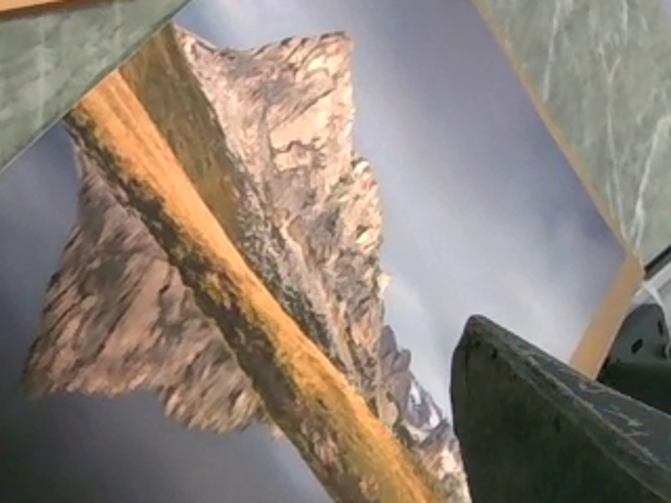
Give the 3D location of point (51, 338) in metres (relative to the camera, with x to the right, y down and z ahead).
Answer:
(-0.106, 0.033, 0.329)

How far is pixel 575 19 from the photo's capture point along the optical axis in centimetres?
62.2

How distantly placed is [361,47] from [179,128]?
0.123 meters

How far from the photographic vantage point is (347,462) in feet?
1.401

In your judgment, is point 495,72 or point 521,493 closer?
point 521,493

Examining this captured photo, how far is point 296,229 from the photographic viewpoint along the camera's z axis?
16.44 inches

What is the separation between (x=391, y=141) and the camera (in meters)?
0.466

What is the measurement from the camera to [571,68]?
2.017 ft

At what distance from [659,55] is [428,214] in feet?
1.065

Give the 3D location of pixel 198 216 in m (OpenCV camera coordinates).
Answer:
(-0.059, -0.015, 0.381)

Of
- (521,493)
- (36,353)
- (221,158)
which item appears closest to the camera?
(521,493)

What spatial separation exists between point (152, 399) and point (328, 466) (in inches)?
3.94

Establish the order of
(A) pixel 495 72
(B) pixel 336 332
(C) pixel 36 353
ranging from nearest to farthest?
1. (C) pixel 36 353
2. (B) pixel 336 332
3. (A) pixel 495 72

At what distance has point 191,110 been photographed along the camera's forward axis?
1.254ft

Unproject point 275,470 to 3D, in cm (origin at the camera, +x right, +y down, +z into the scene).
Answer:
(-2.7, 9.5, 39.9)

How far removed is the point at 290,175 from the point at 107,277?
10.7 cm

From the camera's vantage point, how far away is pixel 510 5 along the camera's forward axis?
569mm

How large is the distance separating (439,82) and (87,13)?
212mm

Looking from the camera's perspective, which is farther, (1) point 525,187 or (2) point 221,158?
(1) point 525,187

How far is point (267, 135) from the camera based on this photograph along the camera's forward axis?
41.0cm

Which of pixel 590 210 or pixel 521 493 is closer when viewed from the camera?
pixel 521 493

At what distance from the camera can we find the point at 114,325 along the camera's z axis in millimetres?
349
